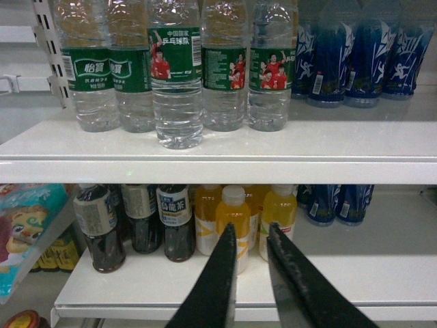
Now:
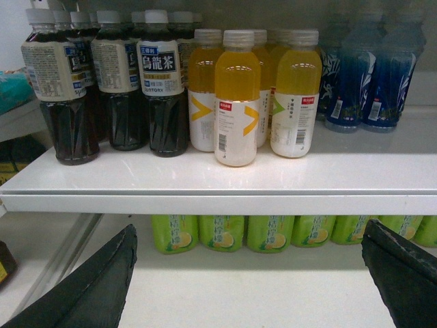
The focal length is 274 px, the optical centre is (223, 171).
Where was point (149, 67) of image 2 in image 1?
[166, 208]
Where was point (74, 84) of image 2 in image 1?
[110, 221]
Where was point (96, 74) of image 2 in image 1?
[124, 204]
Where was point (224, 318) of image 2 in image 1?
out of view
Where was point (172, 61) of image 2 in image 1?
[183, 204]
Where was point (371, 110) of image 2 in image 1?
[342, 207]
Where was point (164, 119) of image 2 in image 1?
[176, 239]
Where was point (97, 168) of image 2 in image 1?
[126, 276]
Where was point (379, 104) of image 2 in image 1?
[348, 204]
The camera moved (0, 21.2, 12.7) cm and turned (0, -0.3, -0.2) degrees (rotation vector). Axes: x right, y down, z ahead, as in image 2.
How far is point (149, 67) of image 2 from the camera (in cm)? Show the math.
Same point in image 1: (166, 208)
Lens distortion: small
With the camera's turn undone = (166, 208) rotated by (0, 0.3, 0.2) degrees = (167, 208)
Disparity in y = 208 - 67 = 141 px
Pixels from centre = 208 - 171 = 37 px
Depth = (focal length × move down - pixels from centre × move ahead) / disparity = (274 × 21.2 - 37 × 12.7) / 141 = (5808.8 - 469.9) / 141 = 5338.9 / 141 = 37.9 cm
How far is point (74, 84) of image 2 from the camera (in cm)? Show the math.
Same point in image 1: (110, 221)
Lens distortion: small
With the camera's turn undone = (110, 221) rotated by (0, 0.3, 0.2) degrees = (112, 221)
Disparity in y = 221 - 84 = 137 px
Pixels from centre = 221 - 171 = 50 px
Depth = (focal length × move down - pixels from centre × move ahead) / disparity = (274 × 21.2 - 50 × 12.7) / 137 = (5808.8 - 635) / 137 = 5173.8 / 137 = 37.8 cm
